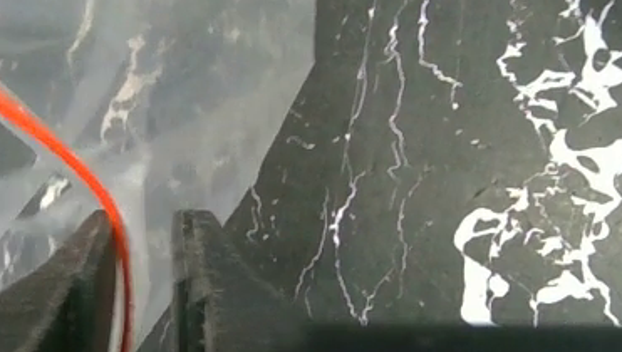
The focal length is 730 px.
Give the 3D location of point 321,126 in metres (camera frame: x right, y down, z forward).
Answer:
(0.003, -0.023, 0.341)

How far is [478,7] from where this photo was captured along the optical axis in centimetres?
33.0

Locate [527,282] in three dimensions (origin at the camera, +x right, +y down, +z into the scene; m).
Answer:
(0.083, 0.041, 0.306)

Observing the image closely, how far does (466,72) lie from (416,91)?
2.2 centimetres

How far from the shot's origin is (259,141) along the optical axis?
0.349 meters

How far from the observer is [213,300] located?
0.305ft

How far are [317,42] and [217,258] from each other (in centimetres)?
24.8

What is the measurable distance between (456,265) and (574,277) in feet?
0.141

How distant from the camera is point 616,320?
295 mm

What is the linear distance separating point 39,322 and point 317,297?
25.0 centimetres

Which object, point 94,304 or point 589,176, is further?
point 589,176

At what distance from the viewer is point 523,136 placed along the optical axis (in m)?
0.315

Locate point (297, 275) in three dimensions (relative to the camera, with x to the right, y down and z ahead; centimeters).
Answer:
(-0.7, 4.4, 33.2)

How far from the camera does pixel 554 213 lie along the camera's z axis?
1.008 feet

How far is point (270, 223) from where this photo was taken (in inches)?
13.40

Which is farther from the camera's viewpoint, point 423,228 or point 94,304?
point 423,228

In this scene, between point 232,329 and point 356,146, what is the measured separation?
0.837 ft

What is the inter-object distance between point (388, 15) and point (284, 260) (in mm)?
121

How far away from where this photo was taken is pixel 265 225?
34.1 cm

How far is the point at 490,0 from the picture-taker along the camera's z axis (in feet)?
1.078
